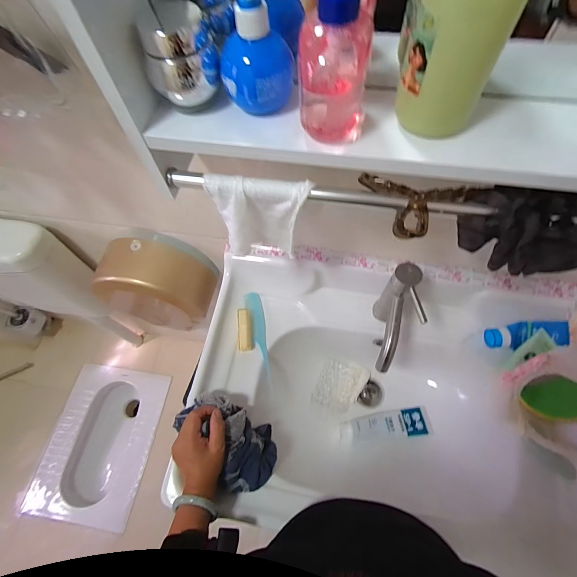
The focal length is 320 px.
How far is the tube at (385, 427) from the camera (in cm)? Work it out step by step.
Endpoints: (339, 430), (428, 420)
Real span ≈ 18.8 cm
Apparent span = √((428 - 339)² + (430 - 420)²) = 90 px
Depth = focal length × real span / apparent span = 320 × 18.8 / 90 = 66.8 cm
